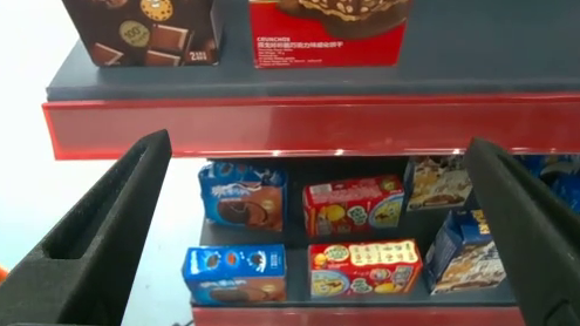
The red box at (369, 267) is how far from the camera? Roughly is fine.
~20 inches.

What is the true length of the red box at (369, 267), not its size in pixels? Roughly is fine.
~6 inches.

